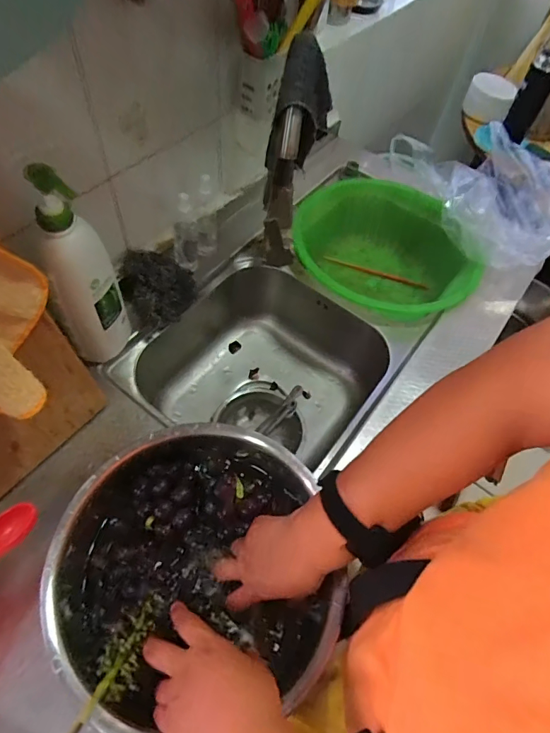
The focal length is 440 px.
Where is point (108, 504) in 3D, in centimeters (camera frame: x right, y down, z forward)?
(-19.1, 15.8, 50.2)

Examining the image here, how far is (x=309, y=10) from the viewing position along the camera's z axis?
0.585 metres

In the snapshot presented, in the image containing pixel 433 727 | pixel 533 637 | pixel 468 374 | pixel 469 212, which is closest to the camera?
pixel 533 637

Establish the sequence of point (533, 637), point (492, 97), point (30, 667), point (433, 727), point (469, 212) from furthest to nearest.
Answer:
point (492, 97) > point (469, 212) > point (30, 667) > point (433, 727) > point (533, 637)

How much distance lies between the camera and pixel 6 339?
1.476ft

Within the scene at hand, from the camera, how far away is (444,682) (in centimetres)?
23.0

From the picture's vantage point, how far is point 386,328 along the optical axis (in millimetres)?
755

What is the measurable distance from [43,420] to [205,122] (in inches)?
19.53

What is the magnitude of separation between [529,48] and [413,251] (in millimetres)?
554

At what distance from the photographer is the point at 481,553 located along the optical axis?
25.8cm

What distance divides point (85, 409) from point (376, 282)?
2.000ft

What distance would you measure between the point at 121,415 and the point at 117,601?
0.811ft

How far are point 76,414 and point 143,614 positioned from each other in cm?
26.2

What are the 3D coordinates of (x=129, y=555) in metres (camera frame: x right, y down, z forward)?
(-0.157, 0.205, 0.475)

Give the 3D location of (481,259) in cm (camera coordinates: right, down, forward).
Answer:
(37.3, -19.3, 79.1)

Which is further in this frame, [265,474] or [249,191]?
[249,191]

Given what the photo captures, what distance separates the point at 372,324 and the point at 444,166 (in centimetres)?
35.6

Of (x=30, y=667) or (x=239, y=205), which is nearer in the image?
(x=30, y=667)

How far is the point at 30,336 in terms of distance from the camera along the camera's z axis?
47.3cm

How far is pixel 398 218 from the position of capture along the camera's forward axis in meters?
0.901

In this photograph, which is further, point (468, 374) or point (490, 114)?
point (490, 114)

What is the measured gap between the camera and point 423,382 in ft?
2.262

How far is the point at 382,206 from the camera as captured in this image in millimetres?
895
